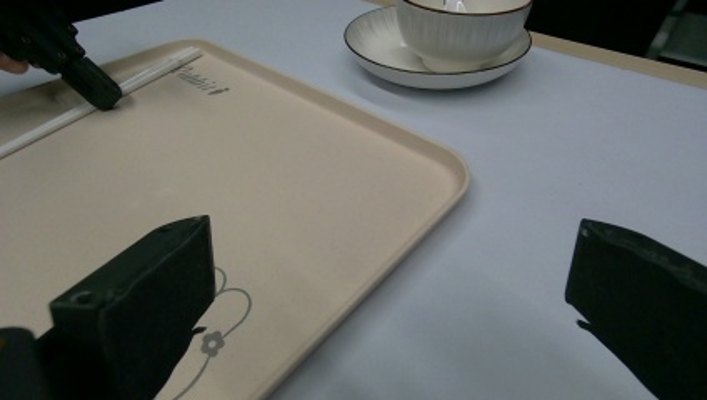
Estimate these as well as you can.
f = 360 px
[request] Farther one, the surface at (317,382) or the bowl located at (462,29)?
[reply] the bowl located at (462,29)
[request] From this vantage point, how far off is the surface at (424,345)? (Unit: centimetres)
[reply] 17.0cm
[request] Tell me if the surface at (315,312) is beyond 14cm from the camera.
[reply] yes
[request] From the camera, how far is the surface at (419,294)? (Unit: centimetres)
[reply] 18.9cm
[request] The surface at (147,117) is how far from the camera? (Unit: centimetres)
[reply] 31.8cm
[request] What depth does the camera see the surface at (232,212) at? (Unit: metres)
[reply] 0.233m
